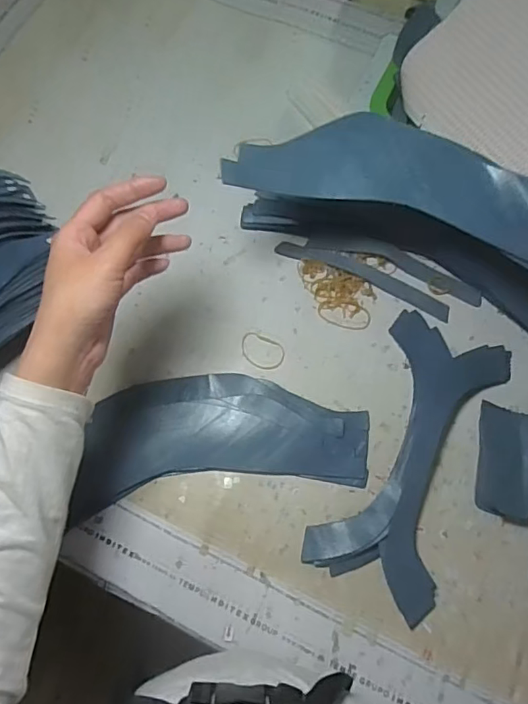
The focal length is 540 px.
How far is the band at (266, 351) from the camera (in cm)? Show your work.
Edges: (241, 353), (285, 353)
Real size ≈ 4.3 cm
Size in pixels = 285 - 241 = 44 px
Distance = focal length · real size / size in pixels = 540 · 4.3 / 44 = 52.8 cm
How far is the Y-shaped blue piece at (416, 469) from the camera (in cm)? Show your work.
Edges: (504, 346), (397, 607)
Real size ≈ 25.5 cm
Size in pixels = √((504 - 397)² + (607 - 346)²) = 282 px
Distance = focal length · real size / size in pixels = 540 · 25.5 / 282 = 48.8 cm
